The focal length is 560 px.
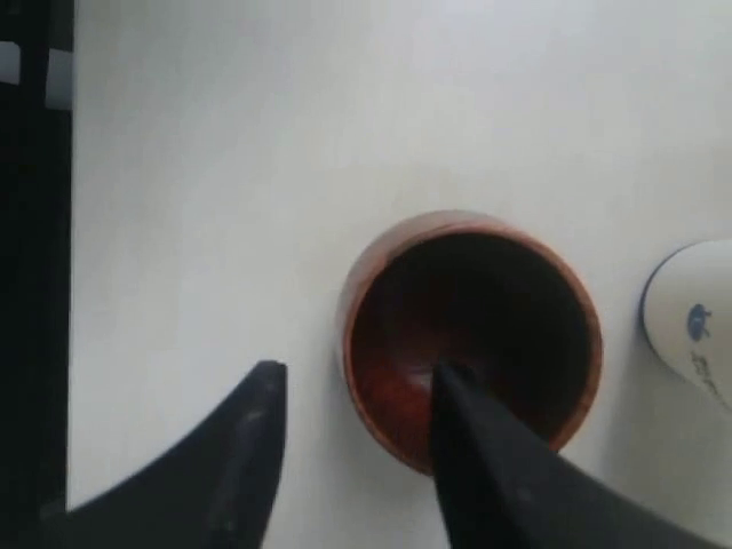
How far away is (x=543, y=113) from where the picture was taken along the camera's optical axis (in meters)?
0.219

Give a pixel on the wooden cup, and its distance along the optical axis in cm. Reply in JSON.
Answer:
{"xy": [480, 296], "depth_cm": 21.0}

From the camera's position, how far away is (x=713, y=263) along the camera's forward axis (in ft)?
0.585

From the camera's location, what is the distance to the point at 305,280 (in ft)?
0.734

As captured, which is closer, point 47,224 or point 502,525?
point 502,525

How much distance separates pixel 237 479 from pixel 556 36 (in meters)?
0.201

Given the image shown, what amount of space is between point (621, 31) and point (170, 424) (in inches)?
9.15

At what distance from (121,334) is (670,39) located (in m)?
0.241

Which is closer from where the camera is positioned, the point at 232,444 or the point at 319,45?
the point at 232,444

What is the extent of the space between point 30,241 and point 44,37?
83mm

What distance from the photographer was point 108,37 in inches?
8.80

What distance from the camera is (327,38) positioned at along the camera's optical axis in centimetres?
22.1

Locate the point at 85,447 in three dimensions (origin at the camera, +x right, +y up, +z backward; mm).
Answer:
(-111, -79, -227)

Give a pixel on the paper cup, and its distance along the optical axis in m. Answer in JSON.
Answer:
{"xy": [692, 325], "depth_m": 0.176}

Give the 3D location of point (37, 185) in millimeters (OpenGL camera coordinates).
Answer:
(-135, 27, -235)

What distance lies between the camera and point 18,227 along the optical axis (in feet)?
0.774

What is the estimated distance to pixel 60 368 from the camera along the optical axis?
23.7 cm

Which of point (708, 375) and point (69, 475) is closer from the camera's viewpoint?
point (708, 375)

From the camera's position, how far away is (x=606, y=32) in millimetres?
216
